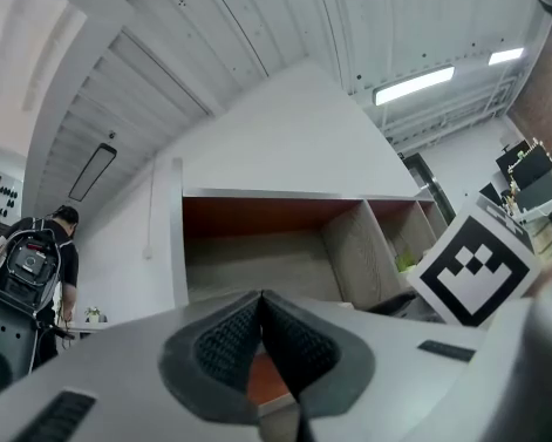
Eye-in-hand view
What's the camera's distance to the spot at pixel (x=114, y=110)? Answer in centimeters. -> approx. 107.3 cm
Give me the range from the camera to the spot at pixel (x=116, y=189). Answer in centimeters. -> approx. 194.2 cm
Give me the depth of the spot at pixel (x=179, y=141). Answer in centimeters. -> approx. 157.2 cm
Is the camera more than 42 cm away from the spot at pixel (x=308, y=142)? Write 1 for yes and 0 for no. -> 1
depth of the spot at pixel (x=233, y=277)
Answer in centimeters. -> approx. 28.2 cm
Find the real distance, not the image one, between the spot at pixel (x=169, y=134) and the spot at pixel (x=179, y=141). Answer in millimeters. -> approx. 182 mm
